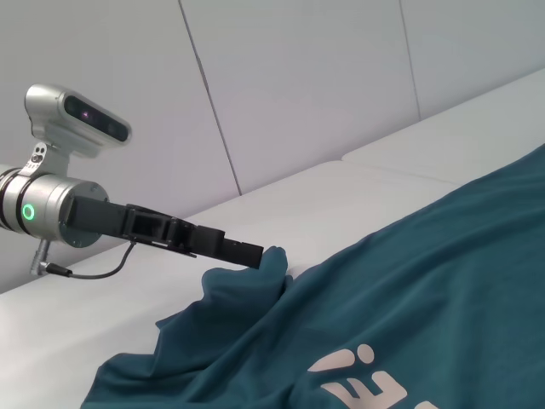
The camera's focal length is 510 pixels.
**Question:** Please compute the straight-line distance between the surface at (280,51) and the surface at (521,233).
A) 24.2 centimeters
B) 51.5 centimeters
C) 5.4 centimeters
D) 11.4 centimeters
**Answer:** B

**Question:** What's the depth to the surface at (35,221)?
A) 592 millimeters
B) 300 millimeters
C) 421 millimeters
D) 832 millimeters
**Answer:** C

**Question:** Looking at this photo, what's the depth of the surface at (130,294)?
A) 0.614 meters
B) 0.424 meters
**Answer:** A

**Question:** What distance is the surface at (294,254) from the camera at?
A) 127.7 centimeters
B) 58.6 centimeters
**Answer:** B

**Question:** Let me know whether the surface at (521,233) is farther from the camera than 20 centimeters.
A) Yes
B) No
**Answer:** A

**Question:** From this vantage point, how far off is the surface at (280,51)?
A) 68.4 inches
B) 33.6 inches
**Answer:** B

